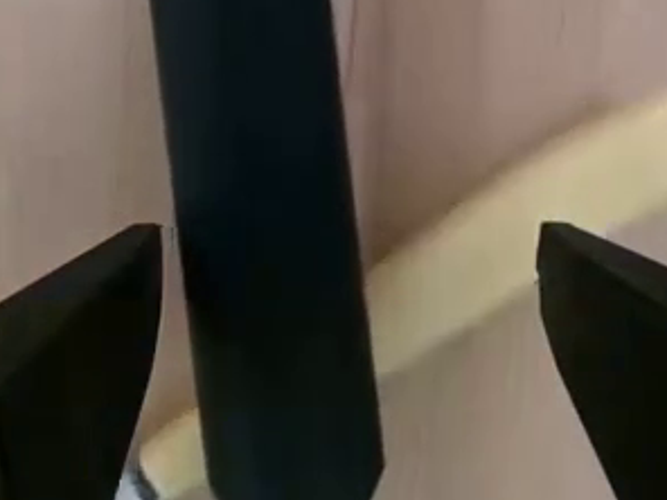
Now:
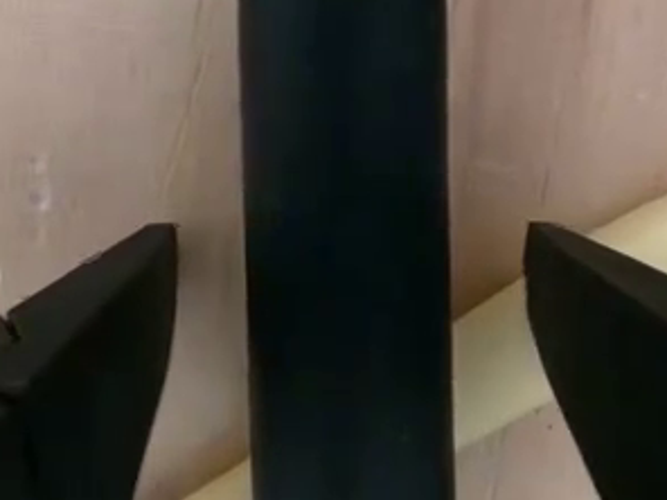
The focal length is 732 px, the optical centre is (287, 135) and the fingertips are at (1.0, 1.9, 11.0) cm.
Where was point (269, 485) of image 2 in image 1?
[214, 437]
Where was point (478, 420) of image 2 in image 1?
[402, 345]
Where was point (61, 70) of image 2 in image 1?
[10, 62]
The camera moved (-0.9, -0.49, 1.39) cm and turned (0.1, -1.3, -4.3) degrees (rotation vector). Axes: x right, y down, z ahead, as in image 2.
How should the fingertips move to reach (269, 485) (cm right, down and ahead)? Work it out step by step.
Same point in image 1: (214, 437)
Lens distortion: small
With the camera's turn undone = (214, 437) rotated by (-0.1, 1.3, 4.3) degrees = (208, 432)
Parallax in x = 208 − 269 = -61 px
Pixels from centre = 208 − 287 = -79 px
Depth = (focal length × move right − pixels from centre × move ahead) ÷ parallax = (732 × (-0.9) − (-79) × 1.39) ÷ (-61) = (-658.8 − (-109.81)) ÷ (-61) = -548.99 ÷ (-61) = 9.0 cm
Right of the camera = (x − centre x) × depth ÷ focal length = (269 − 287) × 9.0 ÷ 732 = -0.2 cm
Down from the camera = (y − centre y) × depth ÷ focal length = (485 − 135) × 9.0 ÷ 732 = 4.3 cm
Offset = (right, down, depth) − fingertips = (-0.2, 4.3, 9.0) − (1.0, 1.9, 11.0) = (-1.2, 2.4, -2.0) cm
Would the fingertips close on that exact spot? maybe
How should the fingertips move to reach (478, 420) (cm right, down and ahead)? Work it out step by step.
Same point in image 1: (402, 345)
Lens distortion: small
With the camera's turn undone = (402, 345) rotated by (-0.1, 1.3, 4.3) degrees = (403, 356)
Parallax in x = 403 − 478 = -75 px
Pixels from centre = 403 − 287 = 116 px
Depth = (focal length × move right − pixels from centre × move ahead) ÷ parallax = (732 × (-0.9) − 116 × 1.39) ÷ (-75) = (-658.8 − 161.24) ÷ (-75) = -820.04 ÷ (-75) = 10.9 cm
Right of the camera = (x − centre x) × depth ÷ focal length = (478 − 287) × 10.9 ÷ 732 = 2.8 cm
Down from the camera = (y − centre y) × depth ÷ focal length = (420 − 135) × 10.9 ÷ 732 = 4.2 cm
Offset = (right, down, depth) − fingertips = (2.8, 4.2, 10.9) − (1.0, 1.9, 11.0) = (1.8, 2.3, -0.1) cm
Would the fingertips close on that exact spot? no
